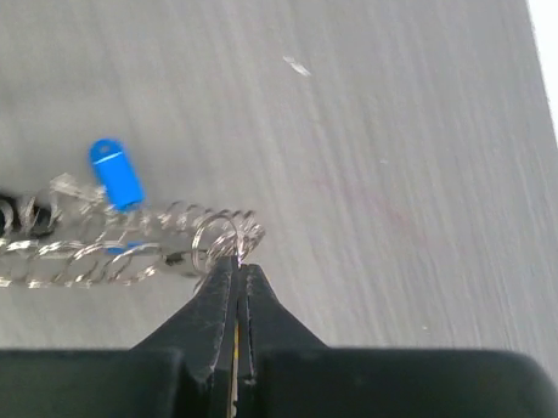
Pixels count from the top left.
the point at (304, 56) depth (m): 0.37
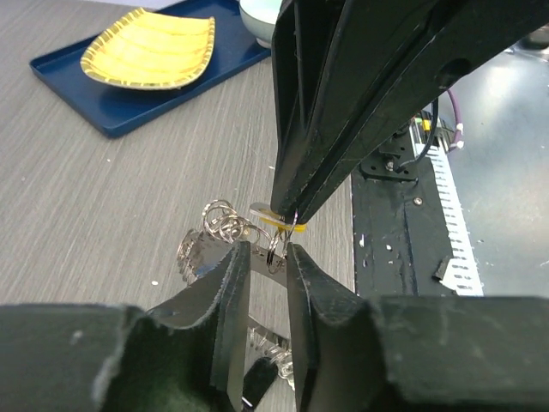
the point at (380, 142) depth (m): 0.11
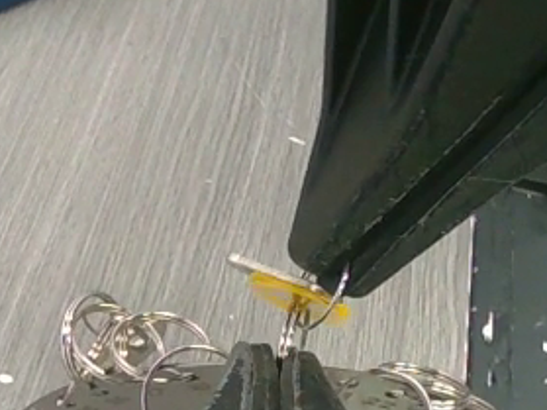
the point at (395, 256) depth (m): 0.13
